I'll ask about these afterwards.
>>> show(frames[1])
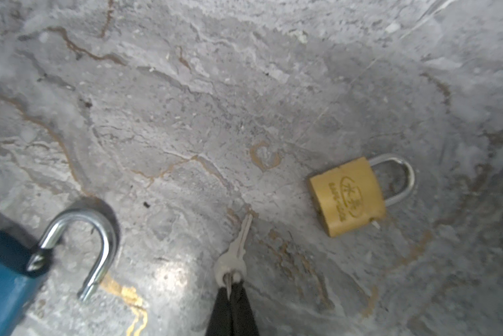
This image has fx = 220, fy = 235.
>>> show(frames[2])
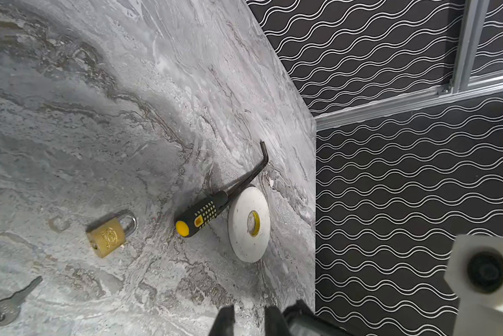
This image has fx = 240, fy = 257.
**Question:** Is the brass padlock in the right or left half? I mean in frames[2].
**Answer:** Left

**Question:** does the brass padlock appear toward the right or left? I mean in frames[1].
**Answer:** Right

